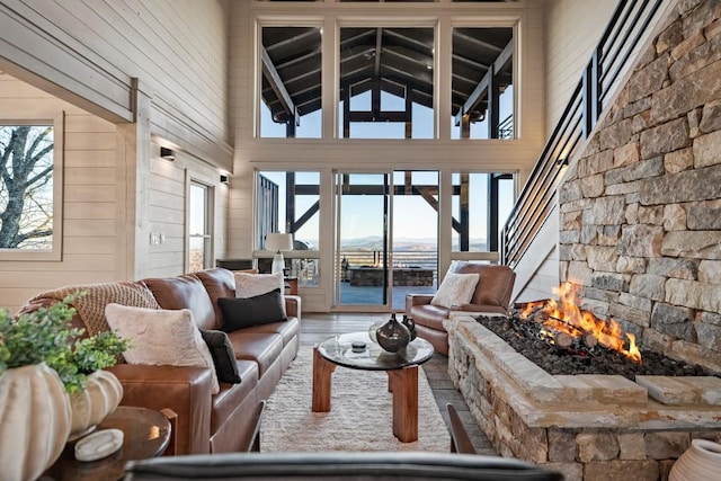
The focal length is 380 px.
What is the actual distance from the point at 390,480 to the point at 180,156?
15.4 ft

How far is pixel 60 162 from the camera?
3566 mm

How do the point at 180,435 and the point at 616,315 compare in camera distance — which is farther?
the point at 616,315

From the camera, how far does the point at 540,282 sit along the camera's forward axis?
412cm

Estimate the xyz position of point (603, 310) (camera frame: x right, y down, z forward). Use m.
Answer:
(1.80, 0.52, 2.83)

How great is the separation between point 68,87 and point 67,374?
2478mm

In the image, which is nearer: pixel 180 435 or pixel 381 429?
pixel 180 435

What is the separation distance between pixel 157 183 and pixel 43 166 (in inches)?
40.2

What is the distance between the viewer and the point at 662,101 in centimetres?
230

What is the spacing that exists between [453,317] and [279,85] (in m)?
5.34

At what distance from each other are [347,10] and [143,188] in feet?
15.0

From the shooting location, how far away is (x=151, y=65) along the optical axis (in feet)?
12.5

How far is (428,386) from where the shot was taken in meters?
3.12

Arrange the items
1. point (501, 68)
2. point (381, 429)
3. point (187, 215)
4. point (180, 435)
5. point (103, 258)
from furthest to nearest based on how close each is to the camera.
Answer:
point (501, 68)
point (187, 215)
point (103, 258)
point (381, 429)
point (180, 435)

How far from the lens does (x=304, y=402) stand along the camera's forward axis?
9.16 ft

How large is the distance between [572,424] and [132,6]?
180 inches

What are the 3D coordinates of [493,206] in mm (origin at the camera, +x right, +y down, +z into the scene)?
(2258, -572, 6449)

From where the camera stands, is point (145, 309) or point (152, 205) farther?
point (152, 205)

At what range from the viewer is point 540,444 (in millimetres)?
1732

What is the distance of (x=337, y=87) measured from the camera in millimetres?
6340

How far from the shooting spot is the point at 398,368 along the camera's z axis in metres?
2.33

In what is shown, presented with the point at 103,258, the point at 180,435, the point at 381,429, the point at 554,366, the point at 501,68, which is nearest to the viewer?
the point at 180,435

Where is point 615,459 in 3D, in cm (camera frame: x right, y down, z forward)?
(115, 99, 172)
